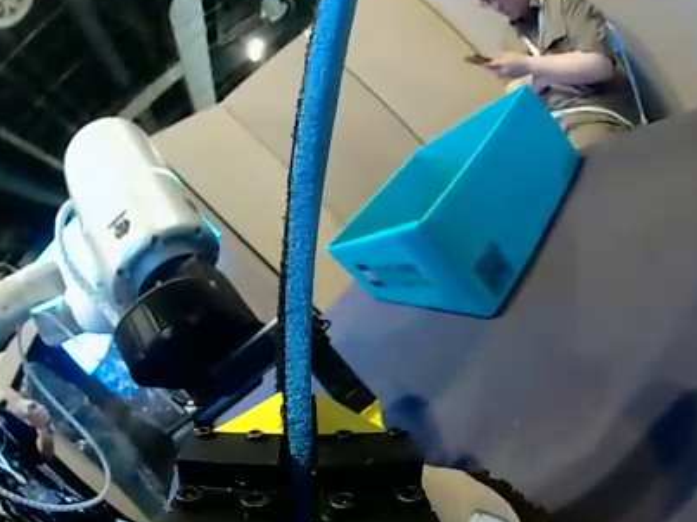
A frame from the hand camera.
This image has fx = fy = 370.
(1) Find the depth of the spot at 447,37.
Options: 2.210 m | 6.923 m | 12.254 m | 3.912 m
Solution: 2.210 m
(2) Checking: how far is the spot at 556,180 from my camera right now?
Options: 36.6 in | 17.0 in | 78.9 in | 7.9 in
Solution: 17.0 in
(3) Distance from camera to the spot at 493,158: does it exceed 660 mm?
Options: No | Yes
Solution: No
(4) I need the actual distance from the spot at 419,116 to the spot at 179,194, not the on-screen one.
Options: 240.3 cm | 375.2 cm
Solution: 240.3 cm
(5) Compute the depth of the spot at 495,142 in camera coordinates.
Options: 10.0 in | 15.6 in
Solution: 15.6 in
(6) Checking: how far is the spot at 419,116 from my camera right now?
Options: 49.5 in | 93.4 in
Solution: 93.4 in
